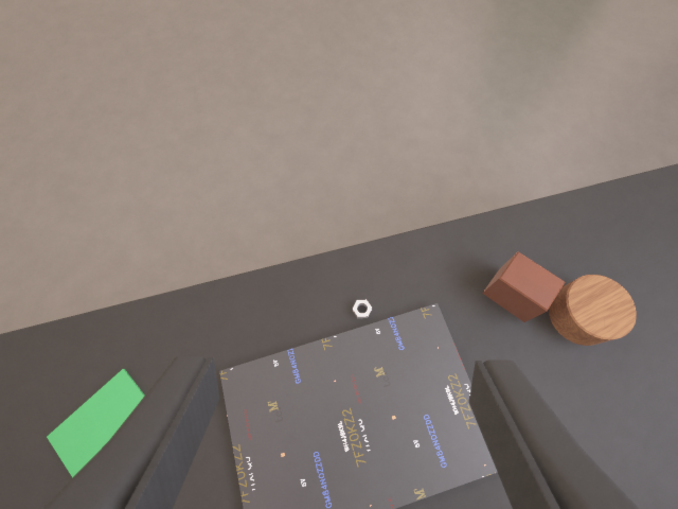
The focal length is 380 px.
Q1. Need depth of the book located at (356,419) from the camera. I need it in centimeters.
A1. Its depth is about 32.2 cm.

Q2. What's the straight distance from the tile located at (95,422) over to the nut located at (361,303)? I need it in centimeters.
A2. Just about 26.0 cm.

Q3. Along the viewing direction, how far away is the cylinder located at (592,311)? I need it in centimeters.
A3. The cylinder located at (592,311) sits about 32.6 cm away.

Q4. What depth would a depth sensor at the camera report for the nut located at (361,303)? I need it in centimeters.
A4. Approximately 36.5 cm.

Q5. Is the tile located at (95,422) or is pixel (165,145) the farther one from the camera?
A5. Looks like pixel (165,145).

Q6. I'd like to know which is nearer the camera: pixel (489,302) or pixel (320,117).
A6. Pixel (489,302), I think.

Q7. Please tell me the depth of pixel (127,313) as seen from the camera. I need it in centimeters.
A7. The camera is 37.5 cm from pixel (127,313).

